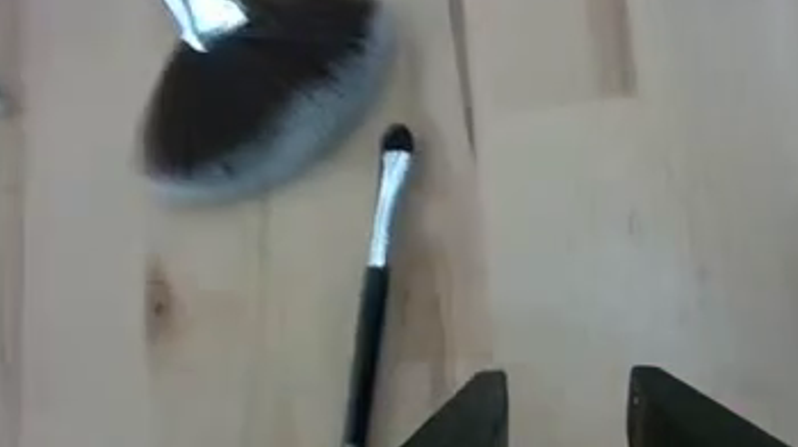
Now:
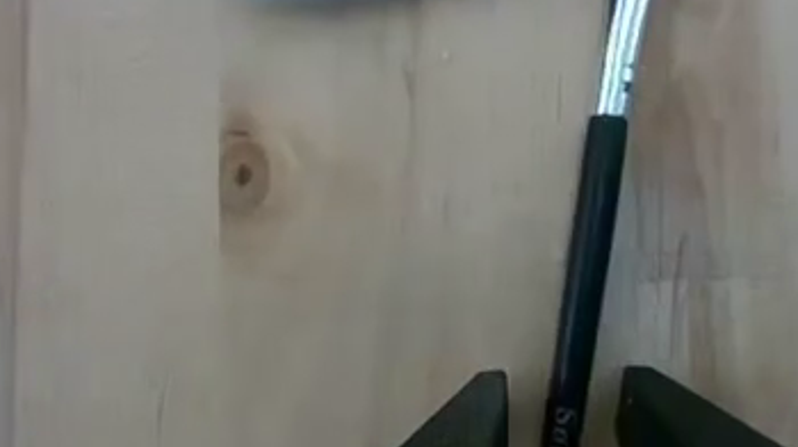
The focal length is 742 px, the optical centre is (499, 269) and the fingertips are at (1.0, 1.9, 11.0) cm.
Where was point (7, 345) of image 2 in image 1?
[14, 422]
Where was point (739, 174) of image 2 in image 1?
[461, 294]
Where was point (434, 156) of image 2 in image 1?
[275, 294]
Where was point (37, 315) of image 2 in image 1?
[33, 402]
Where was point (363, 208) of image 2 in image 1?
[233, 327]
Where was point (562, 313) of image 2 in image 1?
[350, 387]
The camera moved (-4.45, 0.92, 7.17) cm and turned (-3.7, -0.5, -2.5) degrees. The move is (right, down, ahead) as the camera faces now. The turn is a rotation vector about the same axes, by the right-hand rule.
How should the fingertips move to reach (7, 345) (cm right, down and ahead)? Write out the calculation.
Same point in image 1: (14, 422)
Lens distortion: small, but the parallax is too slight for a reliable depth
Estimated depth ~ 11.2 cm
Right of the camera = (x - centre x) * depth / focal length = (7 - 499) * 11.2 / 742 = -7.4 cm
Down from the camera = (y - centre y) * depth / focal length = (345 - 269) * 11.2 / 742 = 1.1 cm
From the fingertips = (right, down, depth) - fingertips = (-7.4, 1.1, 11.2) - (1.0, 1.9, 11.0) = (-8.4, -0.8, 0.2) cm
Is that point where the fingertips would close? no
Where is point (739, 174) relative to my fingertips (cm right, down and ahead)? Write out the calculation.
Same point in image 1: (461, 294)
Lens distortion: small
Corrected for the turn = (461, 294) rotated by (3.7, 0.5, 2.5) degrees = (467, 245)
Parallax in x = 467 - 739 = -272 px
Pixels from centre = 467 - 499 = -32 px
Depth = (focal length * move right - pixels from centre * move ahead) / parallax = (742 * (-4.45) - (-32) * 7.17) / (-272) = (-3301.9 - (-229.44)) / (-272) = -3072.46 / (-272) = 11.3 cm
Right of the camera = (x - centre x) * depth / focal length = (739 - 499) * 11.3 / 742 = 3.7 cm
Down from the camera = (y - centre y) * depth / focal length = (174 - 269) * 11.3 / 742 = -1.4 cm
From the fingertips = (right, down, depth) - fingertips = (3.7, -1.4, 11.3) - (1.0, 1.9, 11.0) = (2.7, -3.3, 0.3) cm
Is that point where the fingertips would close? no
